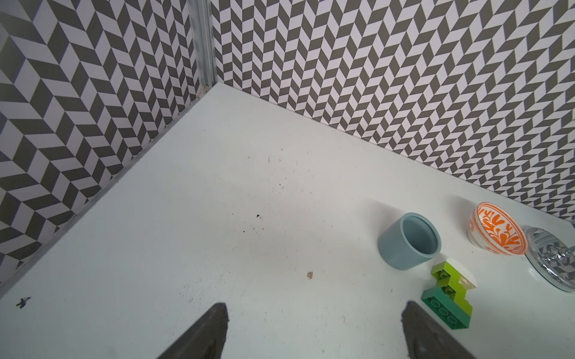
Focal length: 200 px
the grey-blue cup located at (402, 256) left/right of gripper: right
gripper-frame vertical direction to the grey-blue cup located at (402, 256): down
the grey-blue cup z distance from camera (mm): 331
